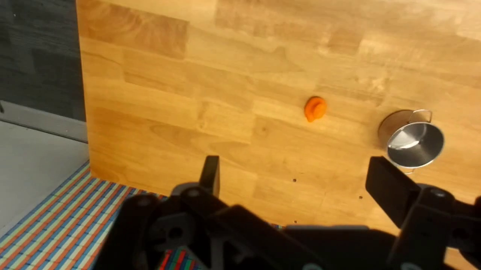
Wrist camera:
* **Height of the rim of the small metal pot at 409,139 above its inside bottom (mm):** 41 mm
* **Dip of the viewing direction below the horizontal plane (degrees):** 62 degrees
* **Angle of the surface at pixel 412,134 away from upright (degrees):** 83 degrees
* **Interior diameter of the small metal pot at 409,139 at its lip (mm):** 90 mm
